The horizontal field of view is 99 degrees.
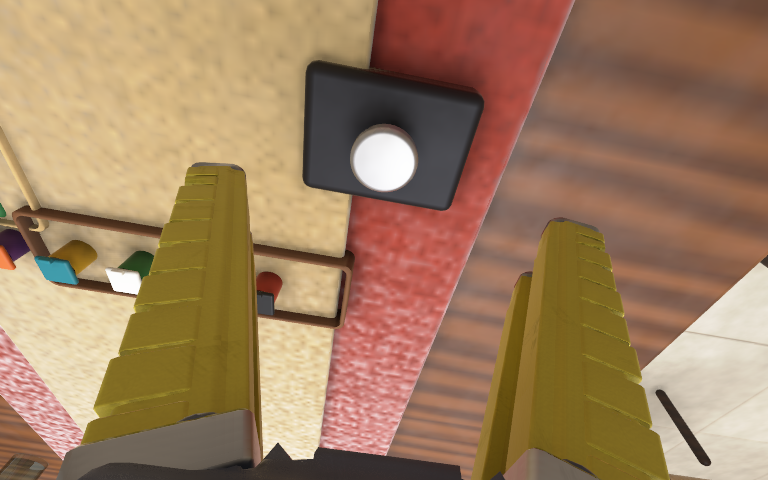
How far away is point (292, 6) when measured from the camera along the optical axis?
197 mm

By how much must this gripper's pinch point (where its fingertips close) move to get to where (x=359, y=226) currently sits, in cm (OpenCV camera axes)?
(-2.6, -0.9, 15.5)

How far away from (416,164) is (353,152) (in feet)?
0.13

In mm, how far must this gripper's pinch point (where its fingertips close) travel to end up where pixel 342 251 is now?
162

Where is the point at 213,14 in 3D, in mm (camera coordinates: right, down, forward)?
(-104, -138, 201)

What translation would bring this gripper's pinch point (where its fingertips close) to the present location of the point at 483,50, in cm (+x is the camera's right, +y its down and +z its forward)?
(6.2, -12.1, 7.0)

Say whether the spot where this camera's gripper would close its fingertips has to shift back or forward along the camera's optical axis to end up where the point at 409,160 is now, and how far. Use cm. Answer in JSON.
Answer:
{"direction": "forward", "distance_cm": 6.1}

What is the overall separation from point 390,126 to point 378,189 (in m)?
0.04

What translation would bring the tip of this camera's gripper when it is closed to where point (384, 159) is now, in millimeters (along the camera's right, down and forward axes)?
(-3, -48, 61)

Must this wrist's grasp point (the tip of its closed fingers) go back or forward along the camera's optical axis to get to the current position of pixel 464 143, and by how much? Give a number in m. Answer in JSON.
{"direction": "forward", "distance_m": 0.081}

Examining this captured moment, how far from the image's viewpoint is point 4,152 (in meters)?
0.26

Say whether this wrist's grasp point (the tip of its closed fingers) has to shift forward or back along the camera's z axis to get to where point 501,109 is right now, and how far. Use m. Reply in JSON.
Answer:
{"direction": "forward", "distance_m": 0.090}

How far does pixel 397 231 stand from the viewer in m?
0.30

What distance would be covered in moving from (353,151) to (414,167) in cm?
4.0

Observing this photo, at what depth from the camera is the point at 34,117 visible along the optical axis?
0.802ft

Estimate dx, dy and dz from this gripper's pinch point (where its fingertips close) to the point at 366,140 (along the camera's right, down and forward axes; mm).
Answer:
(-14, -58, 55)

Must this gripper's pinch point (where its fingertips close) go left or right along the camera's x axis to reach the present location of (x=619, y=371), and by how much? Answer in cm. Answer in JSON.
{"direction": "right", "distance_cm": 5.0}

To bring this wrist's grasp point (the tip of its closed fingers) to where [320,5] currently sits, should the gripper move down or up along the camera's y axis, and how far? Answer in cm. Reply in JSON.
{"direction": "up", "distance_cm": 13.6}

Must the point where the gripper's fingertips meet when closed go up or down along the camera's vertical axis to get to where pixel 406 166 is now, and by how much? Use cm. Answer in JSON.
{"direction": "up", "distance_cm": 4.4}

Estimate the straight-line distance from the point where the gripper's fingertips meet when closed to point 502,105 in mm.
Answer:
152
